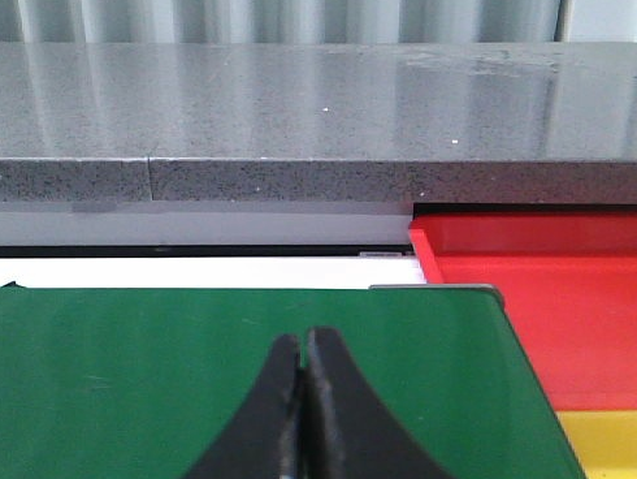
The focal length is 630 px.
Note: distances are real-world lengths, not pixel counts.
- What is the distance between the point at (x=310, y=208) and the point at (x=462, y=44), measured point to point? Roughly is fine. Say it as you would aloud.
- fifty-eight centimetres
- Kindly provide the distance between the point at (x=261, y=7) and the point at (x=206, y=205). Roughly is fine. Say it as you would aloud.
- fifty-seven centimetres
- Estimate, in the real 3D scene, the distance from the point at (x=333, y=369) to the point at (x=96, y=20). Roughly is fine. Say it as you would aloud.
- one hundred two centimetres
- Which would the camera see as farther away: the point at (x=310, y=208) or the point at (x=96, y=20)?
- the point at (x=96, y=20)
- How far into the scene is the point at (x=462, y=44), counting from the camera? Roughly is fine. Say it as you would aloud.
- one hundred centimetres
- Check which of the point at (x=333, y=369) and the point at (x=261, y=7) is farther from the camera.
- the point at (x=261, y=7)
